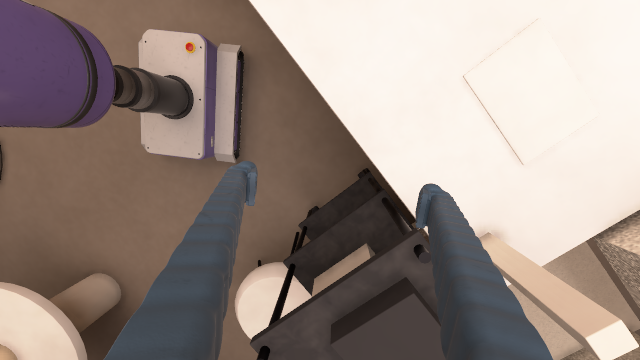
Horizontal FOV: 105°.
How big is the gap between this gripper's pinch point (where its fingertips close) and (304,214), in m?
1.197

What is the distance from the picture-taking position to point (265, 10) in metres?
0.545

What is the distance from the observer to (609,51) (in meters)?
0.517

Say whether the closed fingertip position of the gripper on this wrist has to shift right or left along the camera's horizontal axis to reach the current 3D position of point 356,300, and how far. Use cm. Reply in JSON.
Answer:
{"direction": "right", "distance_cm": 5.1}

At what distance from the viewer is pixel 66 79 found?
572mm

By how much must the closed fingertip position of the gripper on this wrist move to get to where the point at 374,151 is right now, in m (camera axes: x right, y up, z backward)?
(0.110, 0.081, -0.286)

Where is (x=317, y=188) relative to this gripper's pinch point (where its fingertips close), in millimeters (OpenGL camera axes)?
(-34, -36, -1140)

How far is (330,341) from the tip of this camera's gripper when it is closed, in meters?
0.324

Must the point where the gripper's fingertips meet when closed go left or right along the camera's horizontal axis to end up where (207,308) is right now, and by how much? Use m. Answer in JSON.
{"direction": "left", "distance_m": 0.053}

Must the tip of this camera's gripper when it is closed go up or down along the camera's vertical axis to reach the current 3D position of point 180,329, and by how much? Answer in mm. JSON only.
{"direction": "down", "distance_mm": 25}

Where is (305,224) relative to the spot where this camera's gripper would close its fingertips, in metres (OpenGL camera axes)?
(-0.088, -0.197, -0.869)

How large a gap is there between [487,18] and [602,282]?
3.472ft

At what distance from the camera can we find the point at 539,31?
1.687 ft

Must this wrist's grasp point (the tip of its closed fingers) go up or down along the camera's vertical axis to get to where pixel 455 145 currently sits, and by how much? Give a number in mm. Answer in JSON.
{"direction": "up", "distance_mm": 93}

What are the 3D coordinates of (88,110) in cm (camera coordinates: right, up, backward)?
(-61.4, 18.4, -65.7)

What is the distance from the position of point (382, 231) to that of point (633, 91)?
64.5cm

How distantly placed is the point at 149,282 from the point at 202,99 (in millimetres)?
1299

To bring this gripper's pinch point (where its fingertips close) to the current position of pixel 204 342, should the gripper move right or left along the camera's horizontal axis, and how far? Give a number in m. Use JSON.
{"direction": "left", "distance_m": 0.049}

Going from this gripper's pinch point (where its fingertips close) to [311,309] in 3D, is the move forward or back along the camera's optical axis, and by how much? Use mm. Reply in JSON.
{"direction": "forward", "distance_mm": 191}

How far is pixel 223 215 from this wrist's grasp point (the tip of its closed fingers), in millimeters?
178
